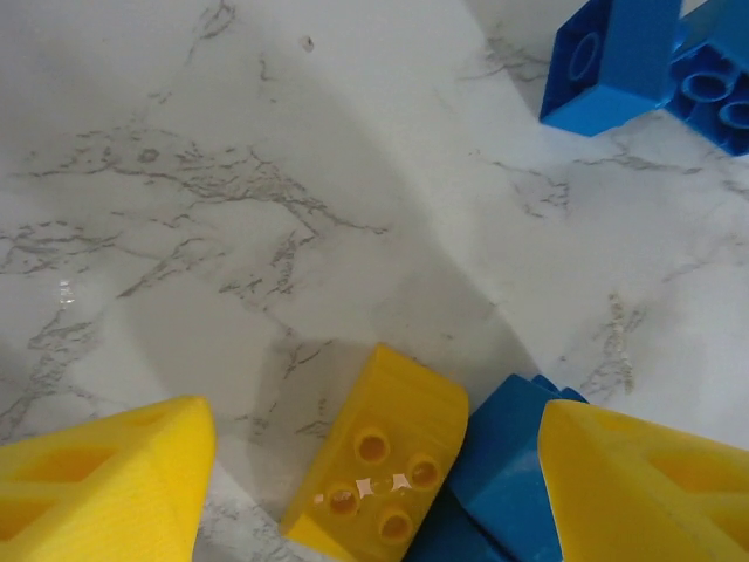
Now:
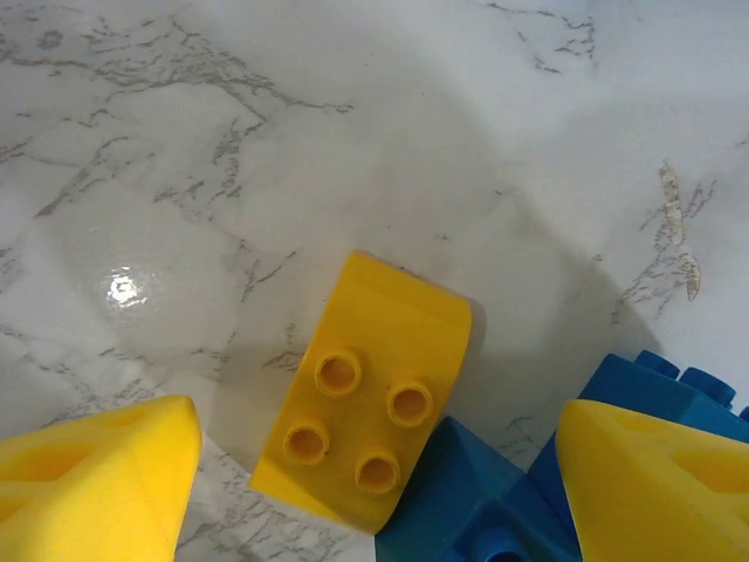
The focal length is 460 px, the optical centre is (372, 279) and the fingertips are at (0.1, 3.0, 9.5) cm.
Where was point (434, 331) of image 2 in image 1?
[443, 415]
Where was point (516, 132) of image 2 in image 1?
[509, 260]
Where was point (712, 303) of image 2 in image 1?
[642, 397]
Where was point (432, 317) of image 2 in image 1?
[441, 403]
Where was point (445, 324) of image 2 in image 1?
[450, 409]
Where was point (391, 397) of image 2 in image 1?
[411, 468]
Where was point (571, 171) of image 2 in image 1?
[547, 292]
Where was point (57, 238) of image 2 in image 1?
[133, 316]
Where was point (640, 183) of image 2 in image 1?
[595, 304]
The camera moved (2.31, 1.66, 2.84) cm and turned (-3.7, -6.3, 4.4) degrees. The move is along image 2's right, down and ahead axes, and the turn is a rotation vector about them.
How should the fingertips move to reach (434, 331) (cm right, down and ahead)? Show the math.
Same point in image 1: (443, 415)
Lens distortion: small
With the camera's turn undone = (443, 415) rotated by (3.7, 6.3, -4.4) degrees = (504, 378)
Disparity in x = 504 - 434 = 70 px
Pixels from centre = 504 - 372 = 132 px
Depth = (focal length · move right - pixels from centre · move ahead) / disparity = (460 · 2.31 - 132 · 2.84) / 70 = (1062.6 - 374.88) / 70 = 687.72 / 70 = 9.8 cm
Right of the camera = (x - centre x) · depth / focal length = (434 - 372) · 9.8 / 460 = 1.3 cm
Down from the camera = (y - centre y) · depth / focal length = (331 - 279) · 9.8 / 460 = 1.1 cm
From the fingertips = (right, down, depth) - fingertips = (1.3, 1.1, 9.8) - (0.1, 3.0, 9.5) = (1.2, -1.9, 0.3) cm
Between the fingers? maybe
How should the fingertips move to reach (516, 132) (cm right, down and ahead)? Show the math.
Same point in image 1: (509, 260)
Lens distortion: small
With the camera's turn undone = (509, 260) rotated by (3.7, 6.3, -4.4) degrees = (564, 216)
Disparity in y = 216 - 132 = 84 px
Pixels from centre = 216 - 279 = -63 px
Depth = (focal length · move down - pixels from centre · move ahead) / disparity = (460 · 1.66 - (-63) · 2.84) / 84 = (763.6 - (-178.92)) / 84 = 942.52 / 84 = 11.2 cm
Right of the camera = (x - centre x) · depth / focal length = (516 - 372) · 11.2 / 460 = 3.5 cm
Down from the camera = (y - centre y) · depth / focal length = (132 - 279) · 11.2 / 460 = -3.6 cm
From the fingertips = (right, down, depth) - fingertips = (3.5, -3.6, 11.2) - (0.1, 3.0, 9.5) = (3.4, -6.6, 1.7) cm
Between the fingers? no
